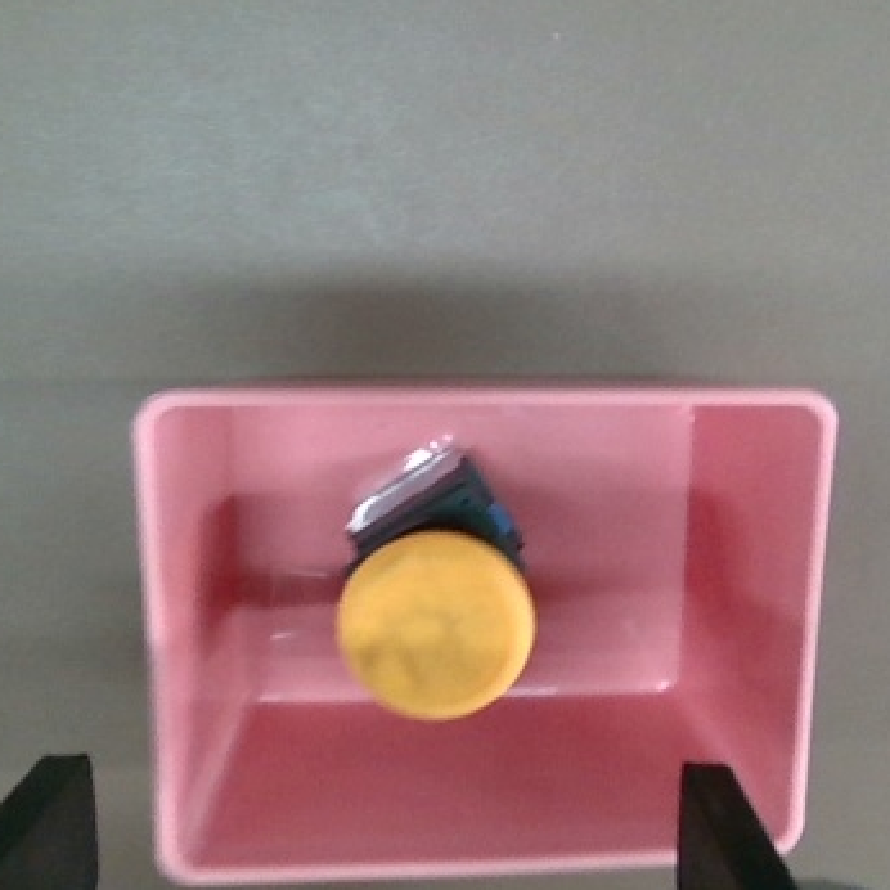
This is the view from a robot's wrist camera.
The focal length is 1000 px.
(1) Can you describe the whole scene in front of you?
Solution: I'm looking down at a pink rectangular plastic container on a plain grey surface. Inside it are an object with a round yellow top and a dark item with a shiny, clear-looking edge. Two dark gripper fingers show at the bottom of the view.
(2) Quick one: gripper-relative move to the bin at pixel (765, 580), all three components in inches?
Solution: Right 3.4in; up 0.5in; forward 3.2in.
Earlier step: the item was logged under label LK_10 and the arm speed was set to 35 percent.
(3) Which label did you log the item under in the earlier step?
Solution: Label LK_10
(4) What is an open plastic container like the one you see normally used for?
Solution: It is normally used for holding and storing small items.
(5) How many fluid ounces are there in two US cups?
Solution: There are 16 US fluid ounces in two US cups.
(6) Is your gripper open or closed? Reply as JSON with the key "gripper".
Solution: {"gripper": "open"}
